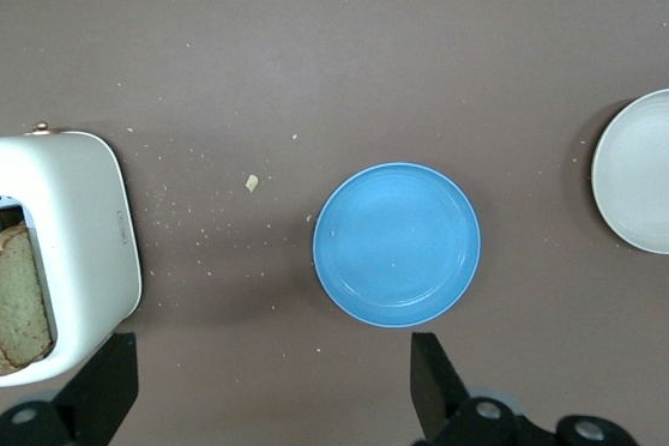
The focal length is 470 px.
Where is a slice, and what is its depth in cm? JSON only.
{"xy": [1, 290], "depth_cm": 35.5}
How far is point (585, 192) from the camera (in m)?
0.567
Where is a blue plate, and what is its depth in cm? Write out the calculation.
Location: (398, 228)
Edges: (337, 304), (455, 186)
Span in the image = sqrt((455 - 337)^2 + (304 - 186)^2) = 167 px
Actual span: about 19.8 cm
Depth = focal length * actual span / span in the image = 470 * 19.8 / 167 = 55.7 cm
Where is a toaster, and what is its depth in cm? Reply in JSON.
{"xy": [54, 180], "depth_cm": 41.0}
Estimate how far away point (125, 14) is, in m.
0.542
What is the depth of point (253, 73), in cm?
55.1
